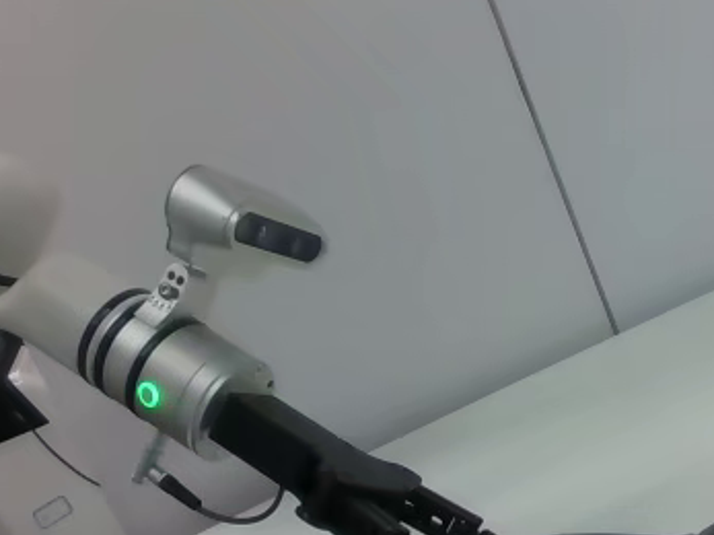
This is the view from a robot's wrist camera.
Input: Work out how far the point at <659, 498> is from the camera's viewpoint.
Output: The camera is 63.7 cm from the point at <659, 498>.
Input: How far away does the point at <239, 108> sit from the point where this was shot?
Output: It's 87.5 cm away.
Input: I want the one farther from the camera, the point at <684, 173> or the point at <608, 511>.
Output: Probably the point at <684, 173>.
Input: Find the real distance, not the image one, between the point at <684, 173> and the point at <501, 105>.
Output: 15.3 cm
Input: Has the point at <501, 105> got more than 200 cm of space between it and the camera?
Output: no
Input: Depth to the point at <519, 371>, please.
Output: Looks like 93.8 cm.
Input: depth from camera for the point at <445, 25>
Output: Looks like 88.7 cm.
